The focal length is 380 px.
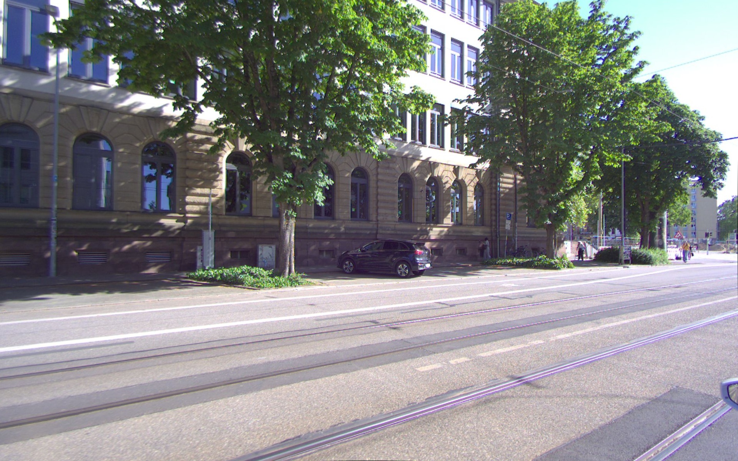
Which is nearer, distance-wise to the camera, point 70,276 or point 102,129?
point 70,276

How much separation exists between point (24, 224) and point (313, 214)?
11.4 m

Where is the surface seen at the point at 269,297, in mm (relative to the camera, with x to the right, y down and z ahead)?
(-2618, 1585, 9656)

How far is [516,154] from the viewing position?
63.0ft

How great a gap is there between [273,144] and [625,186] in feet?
89.6

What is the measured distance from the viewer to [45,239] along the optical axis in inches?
541

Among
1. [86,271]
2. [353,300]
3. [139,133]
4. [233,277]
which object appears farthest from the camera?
[139,133]

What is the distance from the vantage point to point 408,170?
23.4 meters

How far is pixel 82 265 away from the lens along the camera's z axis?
1424 centimetres

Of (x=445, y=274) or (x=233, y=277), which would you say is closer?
(x=233, y=277)

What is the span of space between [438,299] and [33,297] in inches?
402

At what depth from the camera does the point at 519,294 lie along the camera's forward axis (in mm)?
10567

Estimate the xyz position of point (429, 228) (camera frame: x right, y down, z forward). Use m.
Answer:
(3.74, -0.29, 24.30)

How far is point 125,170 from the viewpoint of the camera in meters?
15.2

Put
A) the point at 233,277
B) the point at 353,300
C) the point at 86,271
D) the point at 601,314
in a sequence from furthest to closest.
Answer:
the point at 86,271
the point at 233,277
the point at 353,300
the point at 601,314

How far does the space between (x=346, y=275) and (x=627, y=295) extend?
30.9ft

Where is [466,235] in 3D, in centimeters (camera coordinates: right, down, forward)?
(646, 12, 2576)

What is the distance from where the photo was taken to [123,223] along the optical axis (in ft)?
49.4

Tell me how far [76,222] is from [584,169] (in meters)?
24.4

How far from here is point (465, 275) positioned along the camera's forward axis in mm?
16065

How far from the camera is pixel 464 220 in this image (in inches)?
1029

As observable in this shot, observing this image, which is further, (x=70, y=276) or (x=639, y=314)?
(x=70, y=276)

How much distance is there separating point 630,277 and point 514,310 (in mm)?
10619
